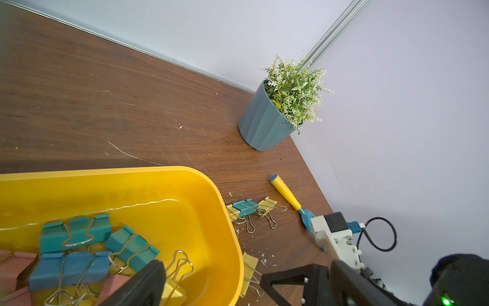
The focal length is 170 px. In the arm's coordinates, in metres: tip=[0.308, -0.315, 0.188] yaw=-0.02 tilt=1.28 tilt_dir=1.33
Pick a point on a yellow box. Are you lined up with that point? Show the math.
Yellow box: at (167, 201)
Where the gripper would land if lowered vertically: (156, 300)
Error right in the picture ≈ -0.023 m (measured in the arm's xy plane; from this camera angle, the point appears right of the landing spot)
Error up in the picture ≈ 0.109 m
Picture right, in the arm's axes = (cos(yaw), sin(yaw)) = (cos(-0.02), sin(-0.02)) = (1.000, -0.020)
Picture up, in the arm's axes = (-sin(yaw), cos(yaw)) = (0.020, 1.000)
Move = error right * picture right + error up * picture up = -0.023 * (1.000, -0.020) + 0.109 * (0.020, 1.000) = (-0.021, 0.109) m
Goal = tip + move = (0.308, -0.315) + (-0.021, 0.109) = (0.287, -0.206) m
Distance to move = sqrt((-0.021)^2 + 0.109^2) = 0.111 m
Lined up (within 0.02 m)? 0.111 >= 0.02, so no
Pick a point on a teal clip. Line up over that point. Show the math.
Teal clip: at (63, 236)
Where the gripper would land if lowered vertically: (156, 300)
Error right in the picture ≈ -0.106 m
Error up in the picture ≈ 0.039 m
Picture right, in the arm's axes = (cos(yaw), sin(yaw)) = (cos(-0.02), sin(-0.02)) = (1.000, -0.020)
Picture up, in the arm's axes = (-sin(yaw), cos(yaw)) = (0.020, 1.000)
Move = error right * picture right + error up * picture up = -0.106 * (1.000, -0.020) + 0.039 * (0.020, 1.000) = (-0.105, 0.041) m
Goal = tip + move = (0.308, -0.315) + (-0.105, 0.041) = (0.203, -0.274) m
Distance to move = sqrt((-0.105)^2 + 0.041^2) = 0.113 m
Lined up to begin with (within 0.02 m)? 0.113 >= 0.02, so no
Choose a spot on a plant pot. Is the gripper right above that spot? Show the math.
Plant pot: at (265, 128)
Where the gripper would land if lowered vertically: (156, 300)
Error right in the picture ≈ 0.118 m
Error up in the picture ≈ 0.302 m
Picture right, in the arm's axes = (cos(yaw), sin(yaw)) = (cos(-0.02), sin(-0.02)) = (1.000, -0.020)
Picture up, in the arm's axes = (-sin(yaw), cos(yaw)) = (0.020, 1.000)
Move = error right * picture right + error up * picture up = 0.118 * (1.000, -0.020) + 0.302 * (0.020, 1.000) = (0.124, 0.300) m
Goal = tip + move = (0.308, -0.315) + (0.124, 0.300) = (0.432, -0.015) m
Distance to move = sqrt(0.124^2 + 0.300^2) = 0.325 m
Lined up (within 0.02 m)? 0.325 >= 0.02, so no
